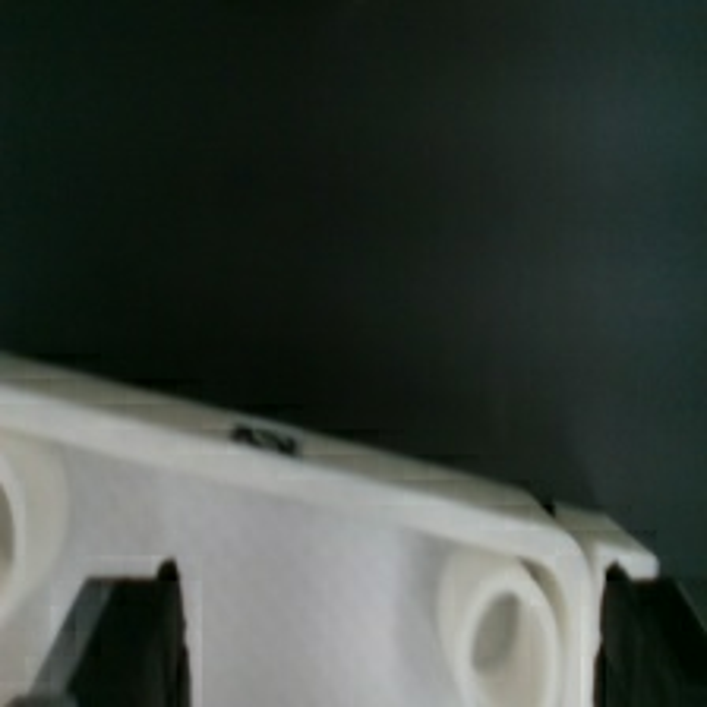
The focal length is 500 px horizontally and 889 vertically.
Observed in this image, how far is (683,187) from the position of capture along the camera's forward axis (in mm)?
188

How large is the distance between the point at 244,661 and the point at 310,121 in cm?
11.0

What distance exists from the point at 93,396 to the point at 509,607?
146mm

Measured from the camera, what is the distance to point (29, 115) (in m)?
0.168

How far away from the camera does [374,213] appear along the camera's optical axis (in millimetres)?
178

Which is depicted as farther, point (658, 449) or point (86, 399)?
point (658, 449)

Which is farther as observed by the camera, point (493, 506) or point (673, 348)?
point (673, 348)

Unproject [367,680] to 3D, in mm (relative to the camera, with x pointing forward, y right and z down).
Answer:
(182, 3, 68)

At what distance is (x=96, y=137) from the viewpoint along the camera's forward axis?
170mm

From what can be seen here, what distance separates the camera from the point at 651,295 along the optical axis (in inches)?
7.40

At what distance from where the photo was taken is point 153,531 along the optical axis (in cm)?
17.4

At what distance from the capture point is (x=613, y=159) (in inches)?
7.29

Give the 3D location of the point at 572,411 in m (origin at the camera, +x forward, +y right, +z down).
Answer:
(0.187, 0.080, 0.013)

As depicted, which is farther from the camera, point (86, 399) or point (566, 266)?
point (566, 266)

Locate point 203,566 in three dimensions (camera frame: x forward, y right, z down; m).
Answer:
(0.176, -0.055, 0.043)

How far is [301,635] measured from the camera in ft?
0.589

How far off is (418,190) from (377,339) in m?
0.034

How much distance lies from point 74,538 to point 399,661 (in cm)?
11.7

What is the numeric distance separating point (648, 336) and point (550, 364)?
3.8cm

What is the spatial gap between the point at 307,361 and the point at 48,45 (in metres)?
0.105

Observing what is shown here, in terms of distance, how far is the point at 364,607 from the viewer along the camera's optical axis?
181mm
